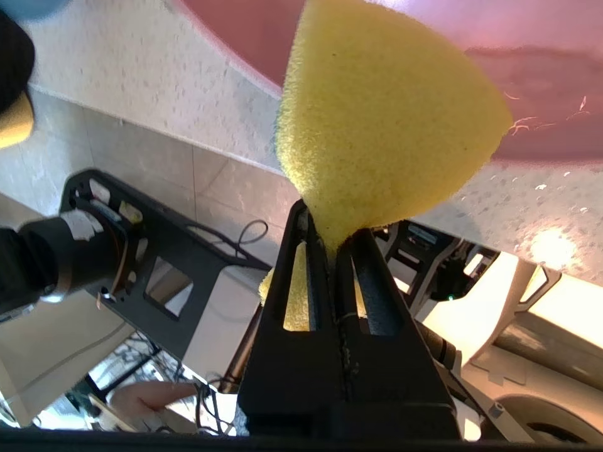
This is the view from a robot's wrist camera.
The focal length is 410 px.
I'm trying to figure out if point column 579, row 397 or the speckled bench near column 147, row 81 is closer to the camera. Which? The speckled bench near column 147, row 81.
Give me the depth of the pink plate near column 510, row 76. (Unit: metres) 0.207 metres.
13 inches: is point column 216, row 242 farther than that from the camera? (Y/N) Y.
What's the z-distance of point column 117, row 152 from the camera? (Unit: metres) 1.734 metres.
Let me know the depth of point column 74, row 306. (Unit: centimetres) 158.3 centimetres.
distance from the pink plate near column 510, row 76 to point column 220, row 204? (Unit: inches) 56.6 inches.
